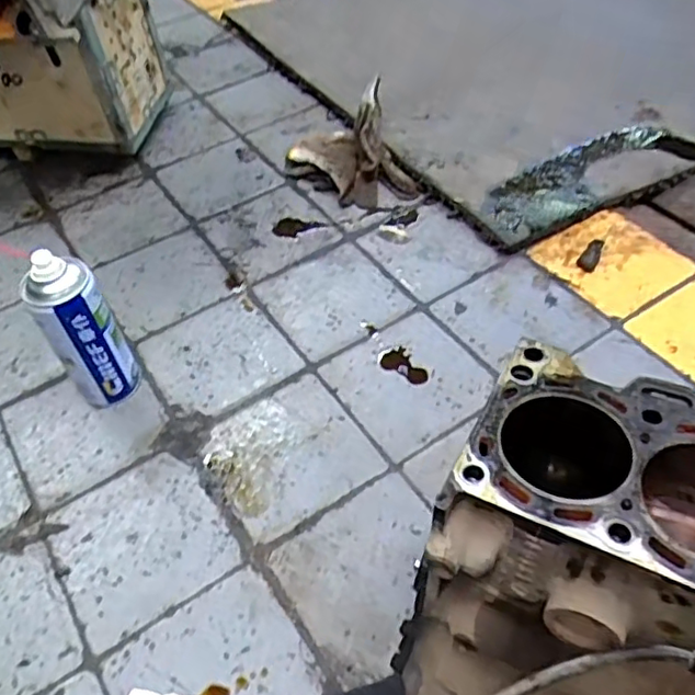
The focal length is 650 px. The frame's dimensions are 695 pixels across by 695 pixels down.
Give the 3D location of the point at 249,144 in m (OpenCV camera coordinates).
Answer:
(-0.152, -0.315, 1.017)

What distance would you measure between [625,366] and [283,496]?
0.386 metres

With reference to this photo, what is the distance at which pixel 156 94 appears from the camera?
1039mm

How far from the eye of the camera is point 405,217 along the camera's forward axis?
0.890m

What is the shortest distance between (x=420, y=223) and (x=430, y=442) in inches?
13.45

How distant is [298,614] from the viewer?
0.552 metres

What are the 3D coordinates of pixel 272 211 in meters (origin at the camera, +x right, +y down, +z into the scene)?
(-0.104, -0.190, 0.912)

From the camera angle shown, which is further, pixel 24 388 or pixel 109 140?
pixel 109 140

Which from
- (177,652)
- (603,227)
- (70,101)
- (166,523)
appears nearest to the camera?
(177,652)

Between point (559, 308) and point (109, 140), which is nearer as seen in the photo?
point (559, 308)

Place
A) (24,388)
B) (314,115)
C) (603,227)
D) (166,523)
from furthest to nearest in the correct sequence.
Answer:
1. (314,115)
2. (603,227)
3. (24,388)
4. (166,523)

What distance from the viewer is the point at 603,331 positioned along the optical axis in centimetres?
73.0

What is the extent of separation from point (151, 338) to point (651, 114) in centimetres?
82.3

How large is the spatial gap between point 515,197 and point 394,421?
15.32 inches

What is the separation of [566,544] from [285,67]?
3.345 feet

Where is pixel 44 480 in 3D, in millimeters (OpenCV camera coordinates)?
(-302, 133, 651)

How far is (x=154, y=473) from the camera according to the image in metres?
0.650

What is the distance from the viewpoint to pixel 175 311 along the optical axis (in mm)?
797

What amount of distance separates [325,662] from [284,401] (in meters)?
0.267

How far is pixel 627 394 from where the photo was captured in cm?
38.2

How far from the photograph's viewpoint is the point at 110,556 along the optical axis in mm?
596

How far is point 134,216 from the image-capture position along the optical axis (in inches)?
36.31

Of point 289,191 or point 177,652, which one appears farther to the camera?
point 289,191
